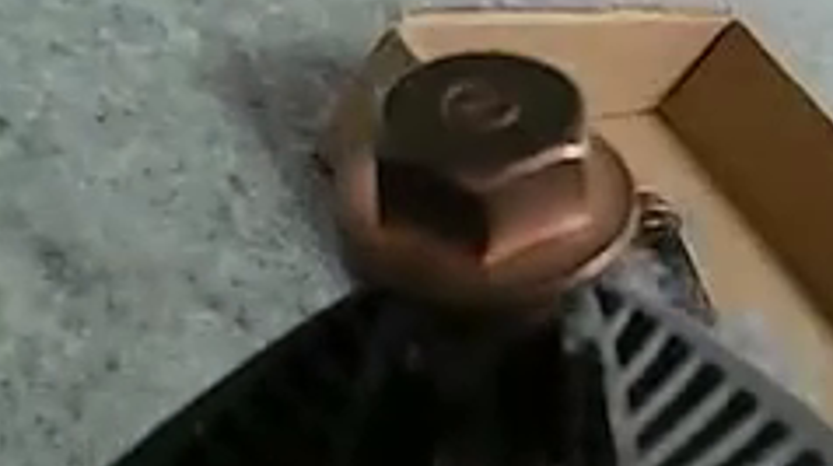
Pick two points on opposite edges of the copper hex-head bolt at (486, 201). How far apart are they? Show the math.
Actual size ≈ 1.7 cm
Endpoints: (486, 54), (486, 306)
Size in the image = 306 - 54 = 252 px
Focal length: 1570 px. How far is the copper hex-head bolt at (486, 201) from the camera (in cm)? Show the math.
Depth = focal length × actual size / size in the image = 1570 × 1.7 / 252 = 10.6 cm
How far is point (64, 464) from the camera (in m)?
0.258
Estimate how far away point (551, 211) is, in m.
0.104
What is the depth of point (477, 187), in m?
0.099
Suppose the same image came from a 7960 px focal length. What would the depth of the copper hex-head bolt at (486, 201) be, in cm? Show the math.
Depth = focal length × actual size / size in the image = 7960 × 1.7 / 252 = 53.7 cm
